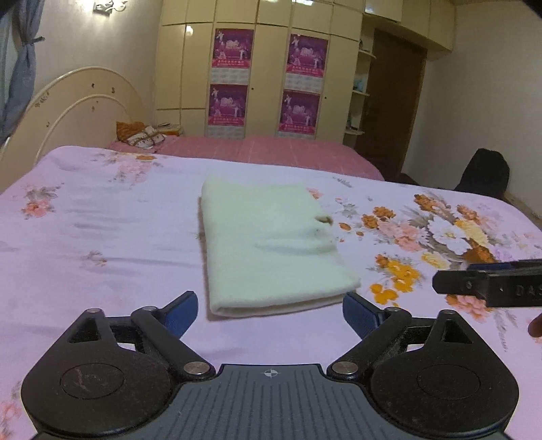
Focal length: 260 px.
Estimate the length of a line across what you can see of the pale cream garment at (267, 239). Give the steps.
Actual size: about 18.9 cm
Opposite edges: (205, 248), (331, 230)
Size in pixels = sqrt((331 - 205)^2 + (248 - 230)^2) = 127 px
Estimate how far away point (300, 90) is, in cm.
227.3
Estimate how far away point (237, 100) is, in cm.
228.0
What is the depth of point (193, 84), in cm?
211.9
